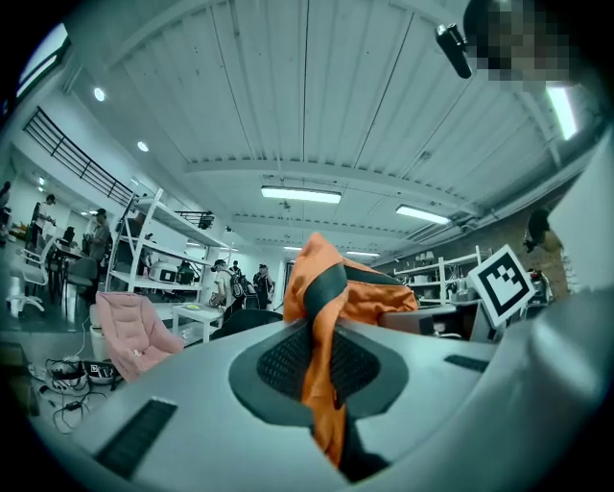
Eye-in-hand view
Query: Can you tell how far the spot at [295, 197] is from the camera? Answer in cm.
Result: 206.4 centimetres
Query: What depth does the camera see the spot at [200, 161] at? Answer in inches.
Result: 71.1 inches
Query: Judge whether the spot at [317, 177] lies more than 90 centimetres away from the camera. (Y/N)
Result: Y
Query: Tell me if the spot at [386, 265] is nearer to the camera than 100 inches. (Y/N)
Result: N
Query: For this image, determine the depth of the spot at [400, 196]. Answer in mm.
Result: 2219 millimetres
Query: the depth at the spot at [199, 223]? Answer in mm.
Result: 5453 millimetres
